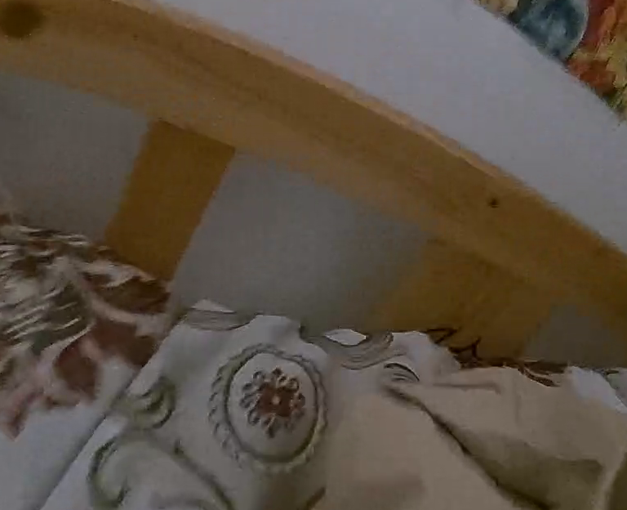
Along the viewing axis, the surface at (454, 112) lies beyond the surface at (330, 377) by 2.5 inches.
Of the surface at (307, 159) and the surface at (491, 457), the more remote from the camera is the surface at (307, 159).
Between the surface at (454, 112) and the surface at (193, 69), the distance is 7.3 inches.
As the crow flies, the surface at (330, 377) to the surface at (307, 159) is 4.7 inches.
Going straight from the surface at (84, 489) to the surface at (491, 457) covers 6.7 inches.
